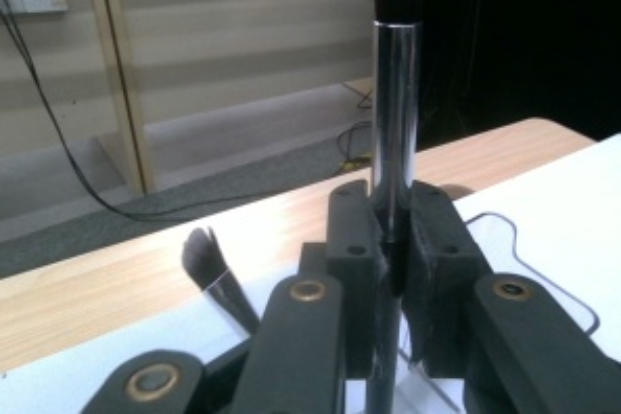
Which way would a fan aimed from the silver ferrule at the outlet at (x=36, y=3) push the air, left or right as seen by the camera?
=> left
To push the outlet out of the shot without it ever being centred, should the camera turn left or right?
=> right
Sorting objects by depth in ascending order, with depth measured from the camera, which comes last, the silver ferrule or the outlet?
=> the outlet
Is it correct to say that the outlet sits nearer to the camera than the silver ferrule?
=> no
